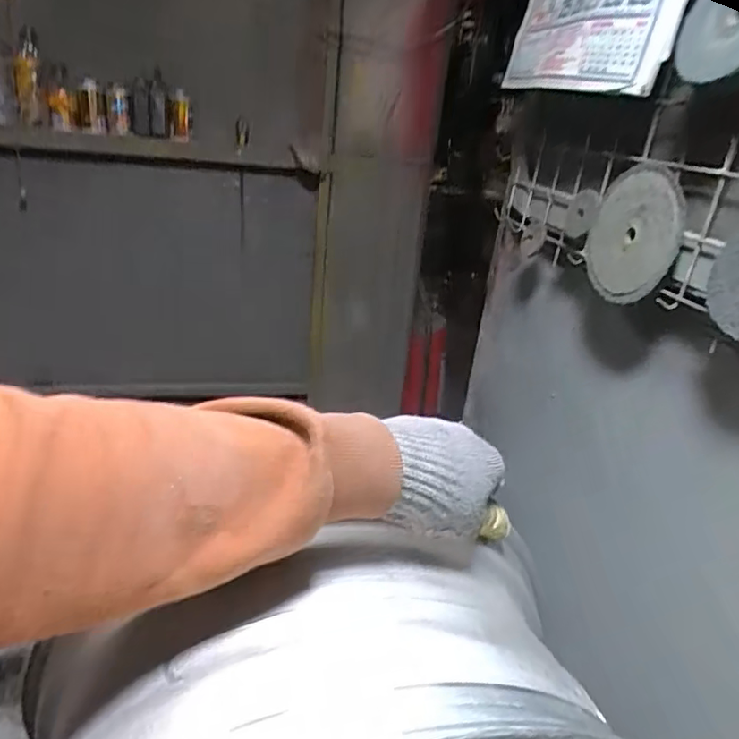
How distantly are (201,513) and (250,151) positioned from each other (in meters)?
1.097

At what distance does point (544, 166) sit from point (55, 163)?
98.2cm

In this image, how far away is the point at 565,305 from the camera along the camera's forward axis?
29.45 inches

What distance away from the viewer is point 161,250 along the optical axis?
4.855 ft

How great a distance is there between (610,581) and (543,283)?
0.399 meters

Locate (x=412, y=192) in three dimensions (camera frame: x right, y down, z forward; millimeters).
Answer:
(113, -459, 1471)

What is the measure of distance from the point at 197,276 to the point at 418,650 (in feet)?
4.861

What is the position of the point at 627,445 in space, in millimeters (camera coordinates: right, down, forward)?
(302, 89, 661)

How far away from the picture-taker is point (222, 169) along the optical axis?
1244mm

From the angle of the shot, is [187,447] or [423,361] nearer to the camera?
[187,447]

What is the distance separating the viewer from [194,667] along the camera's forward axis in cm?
27.2

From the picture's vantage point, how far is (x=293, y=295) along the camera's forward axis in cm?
175.4

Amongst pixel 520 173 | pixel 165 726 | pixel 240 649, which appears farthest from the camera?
pixel 520 173

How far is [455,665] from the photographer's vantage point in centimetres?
26.9

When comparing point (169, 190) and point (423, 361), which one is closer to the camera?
point (169, 190)

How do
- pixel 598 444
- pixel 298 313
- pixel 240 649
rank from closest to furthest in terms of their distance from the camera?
pixel 240 649 → pixel 598 444 → pixel 298 313

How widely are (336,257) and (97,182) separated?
638mm

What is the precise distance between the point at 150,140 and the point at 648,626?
1.172 metres

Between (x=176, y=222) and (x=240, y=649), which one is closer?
(x=240, y=649)

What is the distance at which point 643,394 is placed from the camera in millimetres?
621

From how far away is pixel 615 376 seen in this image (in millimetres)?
669

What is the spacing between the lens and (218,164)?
122.4cm

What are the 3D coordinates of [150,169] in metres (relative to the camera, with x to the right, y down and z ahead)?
(-0.462, -0.423, 1.197)
